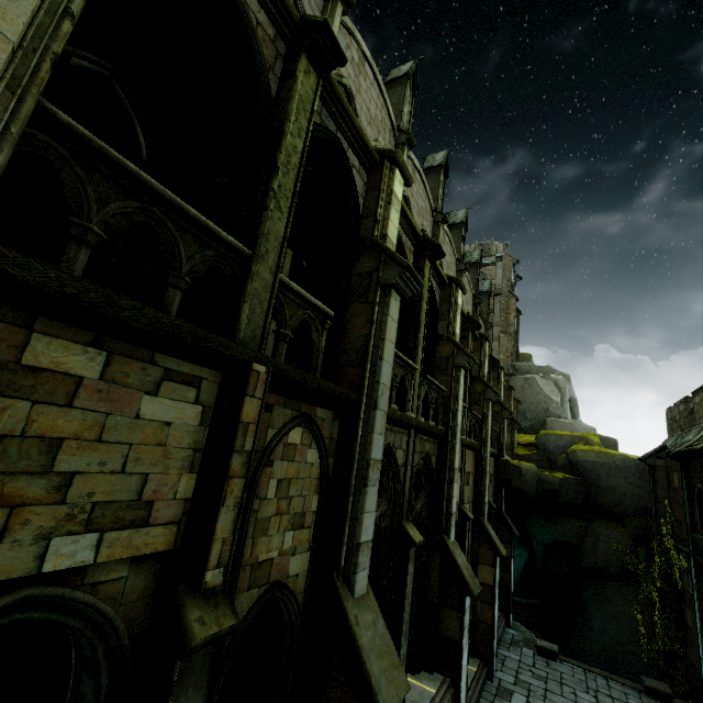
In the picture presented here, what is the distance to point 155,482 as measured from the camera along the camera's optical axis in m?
3.37

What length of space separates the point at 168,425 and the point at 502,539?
71.1 ft

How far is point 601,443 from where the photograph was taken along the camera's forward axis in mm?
26031

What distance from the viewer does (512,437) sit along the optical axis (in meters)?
26.4

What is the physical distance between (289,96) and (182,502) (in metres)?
5.58

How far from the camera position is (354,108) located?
13.1 metres

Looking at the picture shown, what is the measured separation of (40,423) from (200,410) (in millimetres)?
1369

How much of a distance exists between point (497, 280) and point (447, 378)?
108 feet

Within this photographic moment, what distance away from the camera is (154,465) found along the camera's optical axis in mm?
3363

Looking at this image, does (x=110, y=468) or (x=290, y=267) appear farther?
(x=290, y=267)

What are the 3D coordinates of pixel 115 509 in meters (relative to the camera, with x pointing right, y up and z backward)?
(-2.06, -1.38, -3.07)

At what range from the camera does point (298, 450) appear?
529 centimetres

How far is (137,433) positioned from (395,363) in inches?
232

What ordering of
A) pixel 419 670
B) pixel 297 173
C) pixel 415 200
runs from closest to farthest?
pixel 297 173 < pixel 419 670 < pixel 415 200

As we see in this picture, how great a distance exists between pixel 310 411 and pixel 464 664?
9.36 m

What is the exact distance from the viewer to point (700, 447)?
502 inches

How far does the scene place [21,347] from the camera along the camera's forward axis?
254cm

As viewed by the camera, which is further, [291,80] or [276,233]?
[291,80]

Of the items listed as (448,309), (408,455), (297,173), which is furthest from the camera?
(448,309)

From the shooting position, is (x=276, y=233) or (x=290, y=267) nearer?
(x=276, y=233)

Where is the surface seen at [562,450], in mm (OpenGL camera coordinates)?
(15659, -7362, -26031)

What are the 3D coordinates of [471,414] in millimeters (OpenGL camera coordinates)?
(5240, -2751, -15312)

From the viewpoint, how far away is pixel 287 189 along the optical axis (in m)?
5.00
